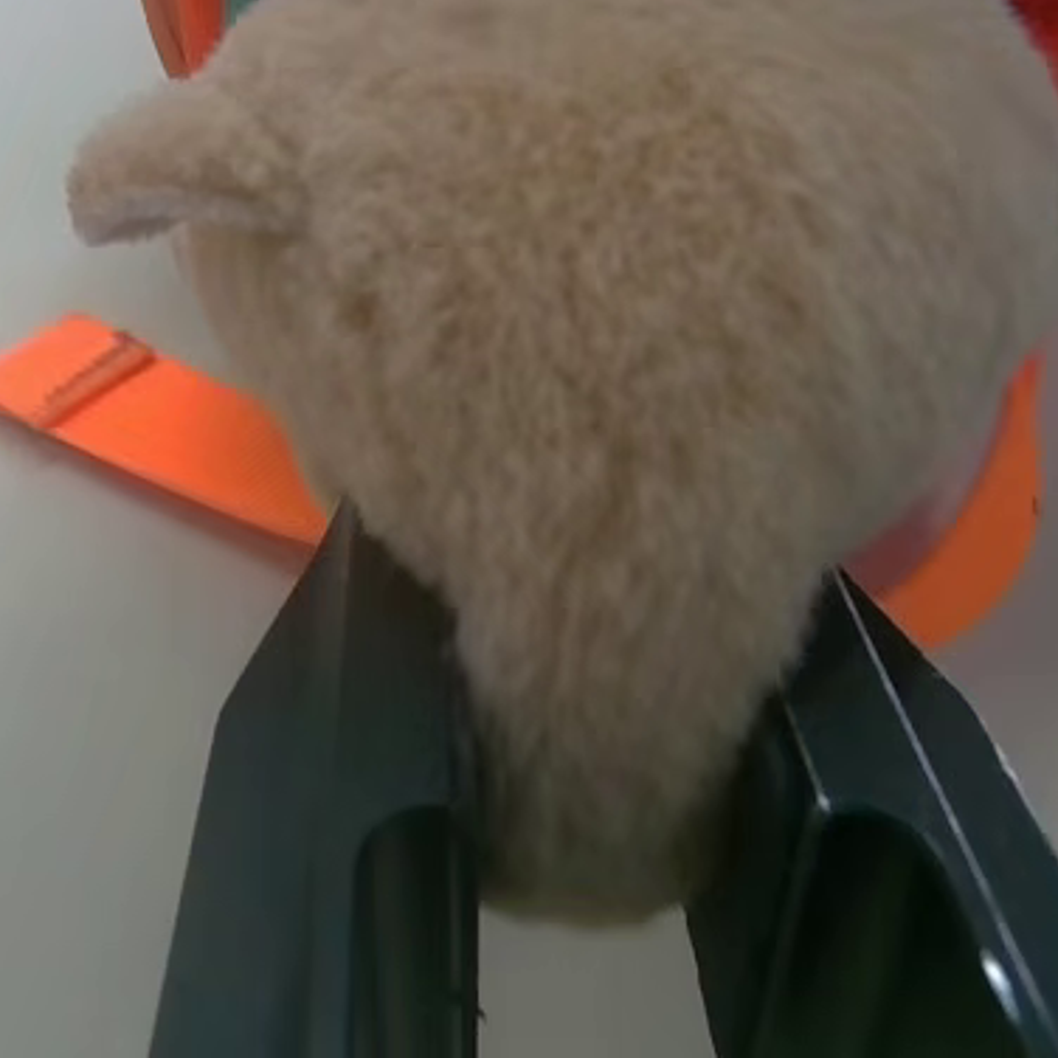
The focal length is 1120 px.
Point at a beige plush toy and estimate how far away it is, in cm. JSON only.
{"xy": [612, 353], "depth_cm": 6.0}
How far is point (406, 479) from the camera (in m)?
0.062
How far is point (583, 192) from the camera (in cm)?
6.2
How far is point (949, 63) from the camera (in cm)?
6.9
